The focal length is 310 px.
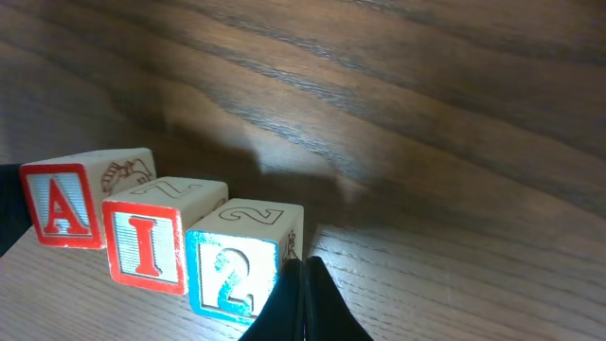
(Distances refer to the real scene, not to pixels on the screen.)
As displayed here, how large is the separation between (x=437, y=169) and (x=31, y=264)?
20.1 cm

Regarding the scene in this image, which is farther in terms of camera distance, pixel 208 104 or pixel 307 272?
pixel 208 104

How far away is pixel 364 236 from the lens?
10.9cm

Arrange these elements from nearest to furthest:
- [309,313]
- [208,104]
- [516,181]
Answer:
[309,313] → [516,181] → [208,104]

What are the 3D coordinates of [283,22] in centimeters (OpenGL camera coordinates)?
(-0.5, 4.8, -10.0)

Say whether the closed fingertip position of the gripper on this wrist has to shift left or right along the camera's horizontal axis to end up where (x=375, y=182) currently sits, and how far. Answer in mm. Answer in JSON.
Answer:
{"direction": "right", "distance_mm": 26}

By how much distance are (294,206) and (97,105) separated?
93 millimetres

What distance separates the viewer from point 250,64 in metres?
0.106

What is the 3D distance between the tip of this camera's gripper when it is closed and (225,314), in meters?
0.024

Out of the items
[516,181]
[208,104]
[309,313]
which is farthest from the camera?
[208,104]

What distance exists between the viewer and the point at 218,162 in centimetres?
11.7

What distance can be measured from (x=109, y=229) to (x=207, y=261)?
0.036 metres

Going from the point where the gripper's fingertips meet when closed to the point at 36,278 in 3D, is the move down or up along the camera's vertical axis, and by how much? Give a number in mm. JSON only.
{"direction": "down", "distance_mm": 23}

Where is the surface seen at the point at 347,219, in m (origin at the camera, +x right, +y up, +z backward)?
(0.017, -0.018, -0.109)

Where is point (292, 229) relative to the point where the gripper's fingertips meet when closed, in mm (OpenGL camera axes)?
(-2, 16, -2)

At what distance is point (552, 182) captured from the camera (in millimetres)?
90

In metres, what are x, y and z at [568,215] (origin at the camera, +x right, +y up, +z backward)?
(0.081, -0.014, -0.091)

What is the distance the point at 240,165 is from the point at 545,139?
0.322 feet

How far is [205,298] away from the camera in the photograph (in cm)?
9.2

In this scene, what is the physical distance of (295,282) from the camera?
0.253 feet

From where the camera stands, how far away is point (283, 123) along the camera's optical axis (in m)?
0.108

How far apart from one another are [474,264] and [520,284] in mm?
15

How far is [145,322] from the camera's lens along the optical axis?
147 mm

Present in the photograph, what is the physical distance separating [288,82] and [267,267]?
0.060 meters

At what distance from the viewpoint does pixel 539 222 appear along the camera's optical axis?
94mm

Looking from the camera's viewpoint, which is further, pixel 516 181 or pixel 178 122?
pixel 178 122
